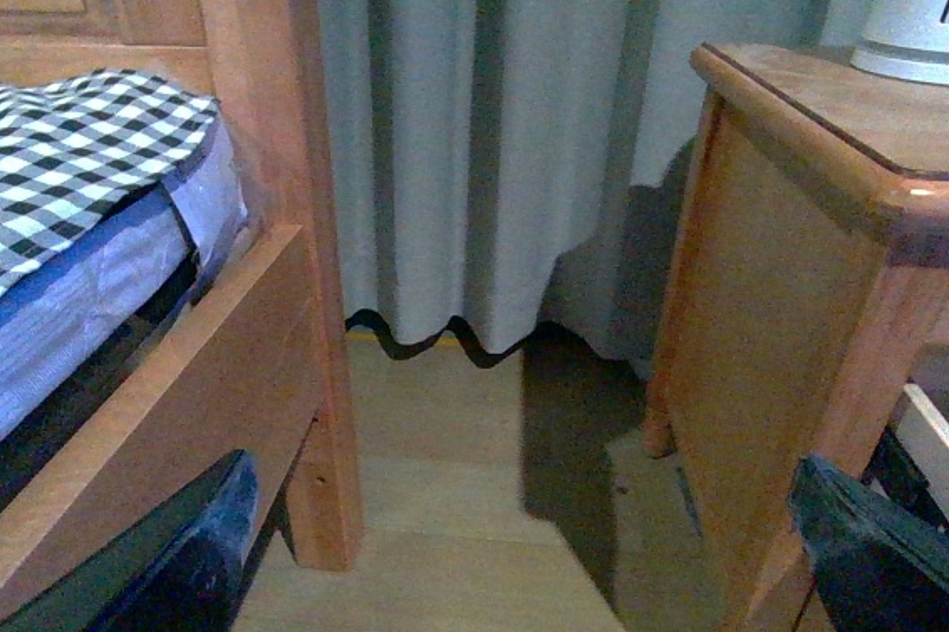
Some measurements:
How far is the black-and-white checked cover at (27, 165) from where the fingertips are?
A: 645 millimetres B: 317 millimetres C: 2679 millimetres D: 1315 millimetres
B: 317 millimetres

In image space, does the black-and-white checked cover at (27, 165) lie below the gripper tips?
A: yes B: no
B: no

